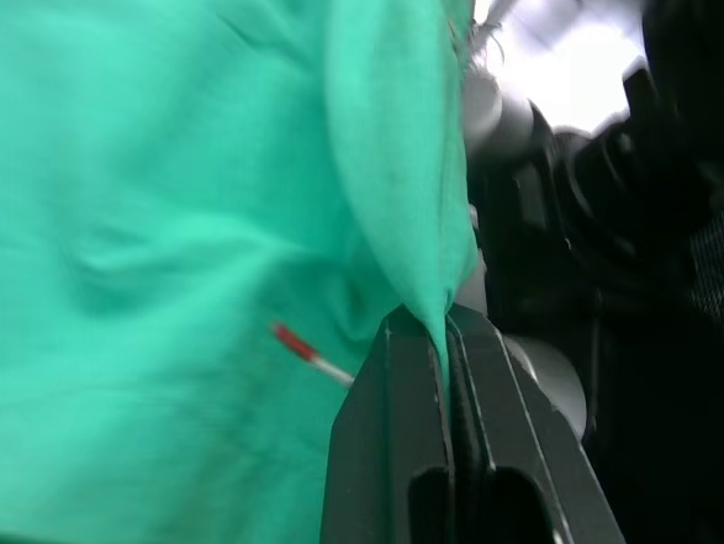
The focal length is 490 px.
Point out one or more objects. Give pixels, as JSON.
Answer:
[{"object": "thin red-tipped cord", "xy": [304, 350]}]

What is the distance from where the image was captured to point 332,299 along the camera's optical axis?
0.331 feet

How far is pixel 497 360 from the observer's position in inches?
2.80

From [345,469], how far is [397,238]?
1.41 inches

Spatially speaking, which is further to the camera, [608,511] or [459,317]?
[459,317]

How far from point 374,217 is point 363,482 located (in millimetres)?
40

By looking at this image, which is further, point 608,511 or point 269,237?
point 269,237

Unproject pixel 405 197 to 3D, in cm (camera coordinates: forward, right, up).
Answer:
(7.9, 0.7, 1.2)

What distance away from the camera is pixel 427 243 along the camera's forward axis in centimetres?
7.8

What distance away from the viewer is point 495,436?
61 mm

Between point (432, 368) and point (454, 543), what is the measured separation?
0.075ft

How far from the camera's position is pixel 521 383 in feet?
0.226

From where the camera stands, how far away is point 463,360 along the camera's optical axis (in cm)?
7.1

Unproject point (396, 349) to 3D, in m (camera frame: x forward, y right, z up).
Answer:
(0.072, 0.005, -0.011)

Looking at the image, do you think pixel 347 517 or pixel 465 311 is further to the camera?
pixel 465 311

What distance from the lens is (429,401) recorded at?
0.211ft

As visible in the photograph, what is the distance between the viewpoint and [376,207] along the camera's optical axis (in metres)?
0.079
